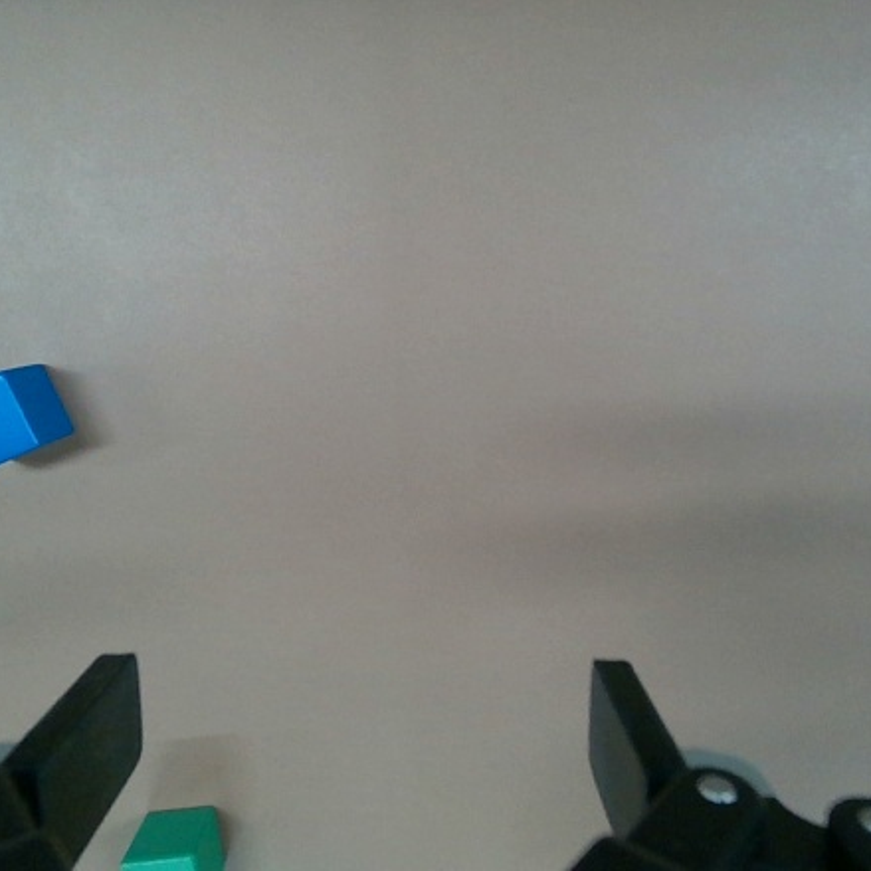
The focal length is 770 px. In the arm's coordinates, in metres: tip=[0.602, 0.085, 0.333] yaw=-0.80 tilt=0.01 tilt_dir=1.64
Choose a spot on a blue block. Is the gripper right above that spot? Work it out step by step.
Blue block: at (8, 414)
Spot straight below the gripper: (409, 435)
Offset right in the image ≈ -0.232 m
Offset up in the image ≈ 0.023 m
Image right, in the arm's axes = (cos(yaw), sin(yaw)) = (cos(-0.80), sin(-0.80)) = (0.697, -0.717)
Image up, in the arm's axes = (-sin(yaw), cos(yaw)) = (0.717, 0.697)
Move = offset right · image right + offset up · image up = -0.232 · (0.697, -0.717) + 0.023 · (0.717, 0.697) = (-0.145, 0.182) m
Goal = tip + move = (0.602, 0.085) + (-0.145, 0.182) = (0.457, 0.267) m
Length of the move = √((-0.145)² + 0.182²) = 0.233 m
Lined up (within 0.02 m)? 0.233 ≥ 0.02, so no
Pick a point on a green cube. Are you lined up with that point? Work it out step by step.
Green cube: at (179, 840)
Spot straight below the gripper: (409, 435)
Offset right in the image ≈ -0.159 m
Offset up in the image ≈ -0.268 m
Image right, in the arm's axes = (cos(yaw), sin(yaw)) = (cos(-0.80), sin(-0.80)) = (0.697, -0.717)
Image up, in the arm's axes = (-sin(yaw), cos(yaw)) = (0.717, 0.697)
Move = offset right · image right + offset up · image up = -0.159 · (0.697, -0.717) + (-0.268) · (0.717, 0.697) = (-0.303, -0.073) m
Goal = tip + move = (0.602, 0.085) + (-0.303, -0.073) = (0.299, 0.012) m
Length of the move = √((-0.303)² + (-0.073)²) = 0.312 m
Lined up (within 0.02 m)? 0.312 ≥ 0.02, so no
